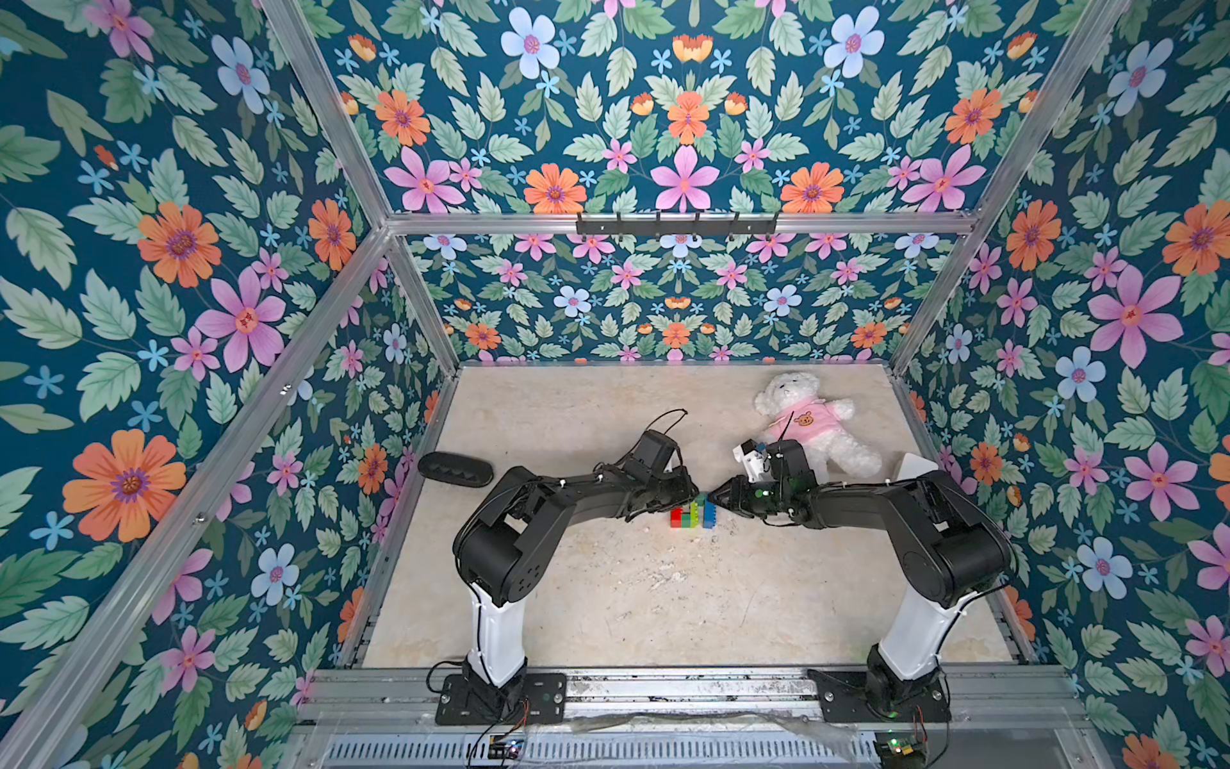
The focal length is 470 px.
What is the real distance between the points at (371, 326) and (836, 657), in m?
1.063
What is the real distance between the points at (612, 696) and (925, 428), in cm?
93.5
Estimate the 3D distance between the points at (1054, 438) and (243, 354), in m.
1.272
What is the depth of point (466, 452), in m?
1.044
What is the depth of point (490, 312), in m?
1.136
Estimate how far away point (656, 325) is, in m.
1.172
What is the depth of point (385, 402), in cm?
99.9
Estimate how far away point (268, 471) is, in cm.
69.7
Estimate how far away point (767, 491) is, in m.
0.845
